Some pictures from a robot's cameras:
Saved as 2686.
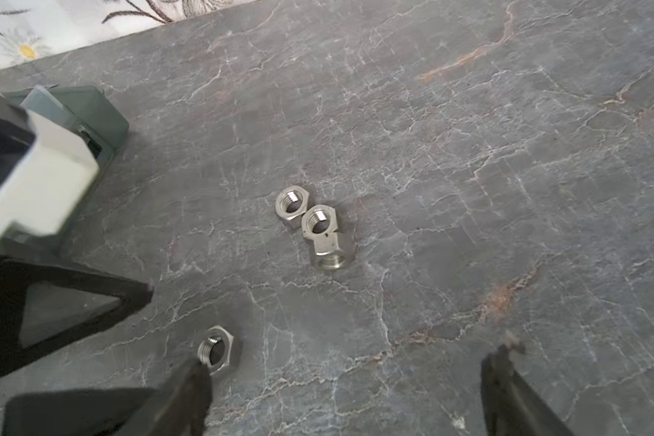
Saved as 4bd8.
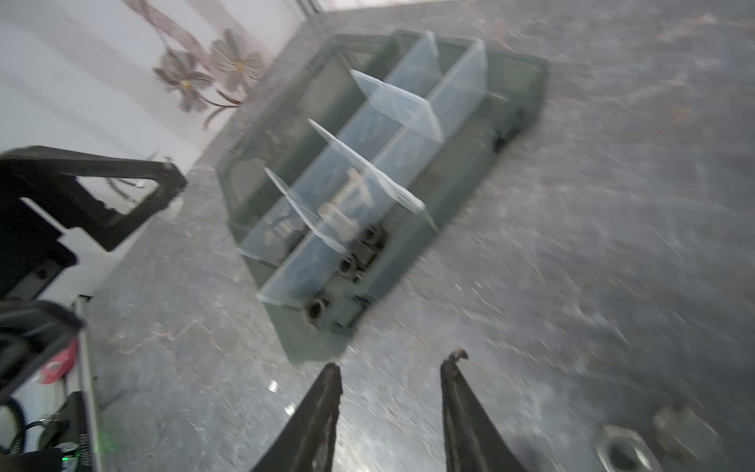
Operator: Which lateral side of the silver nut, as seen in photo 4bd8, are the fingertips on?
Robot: left
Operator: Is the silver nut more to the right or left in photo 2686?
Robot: left
